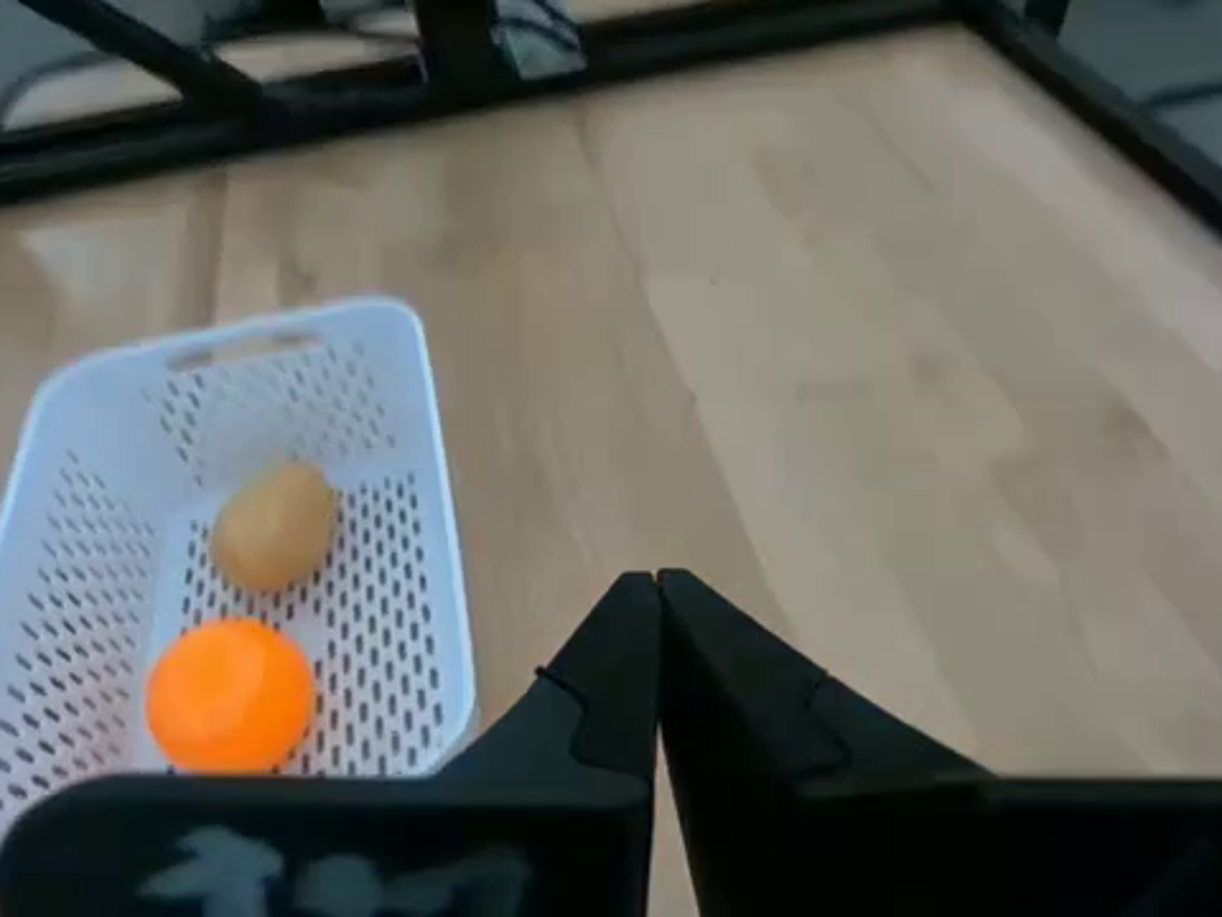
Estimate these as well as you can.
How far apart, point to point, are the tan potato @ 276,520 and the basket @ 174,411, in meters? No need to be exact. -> 0.07 m
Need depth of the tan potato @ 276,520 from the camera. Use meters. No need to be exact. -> 0.32 m
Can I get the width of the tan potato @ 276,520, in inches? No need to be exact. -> 2 in
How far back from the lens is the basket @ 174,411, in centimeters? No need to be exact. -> 34 cm
